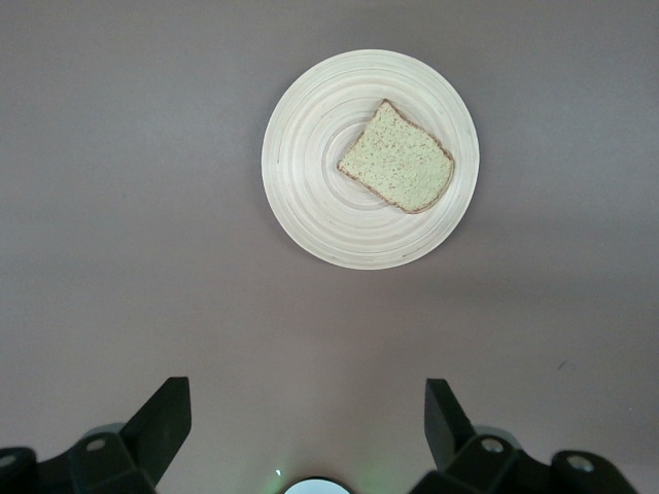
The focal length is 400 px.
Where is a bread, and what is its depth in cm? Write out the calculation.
Pixel: (402, 162)
Edges: (361, 134), (443, 193)
Size in pixels = √((443 − 361)² + (193 − 134)²) = 101 px
True size ≈ 14.2 cm
Depth = focal length × true size ÷ size in pixels = 400 × 14.2 ÷ 101 = 56.2 cm
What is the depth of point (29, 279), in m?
0.67
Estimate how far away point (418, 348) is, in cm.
65.2
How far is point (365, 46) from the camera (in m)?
0.57
